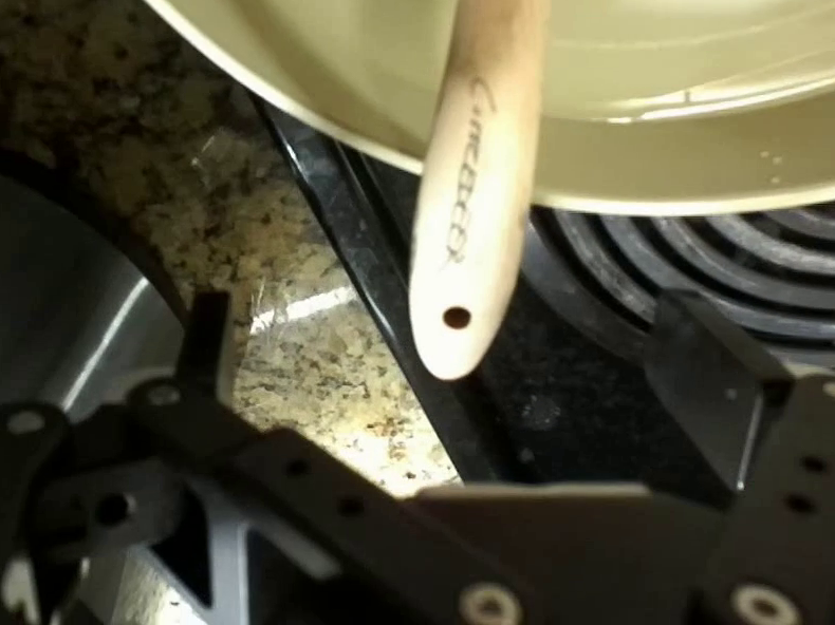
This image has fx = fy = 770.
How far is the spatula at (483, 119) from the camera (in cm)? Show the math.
Real size ≈ 2.0 cm
Opposite edges: (436, 114), (539, 127)
Size in the image = √((539 − 436)² + (127 − 114)²) = 104 px
Distance = focal length × real size / size in the image = 770 × 2.0 / 104 = 14.8 cm
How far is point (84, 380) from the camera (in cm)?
25.3
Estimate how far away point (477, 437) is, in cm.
28.8
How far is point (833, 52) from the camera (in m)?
0.181
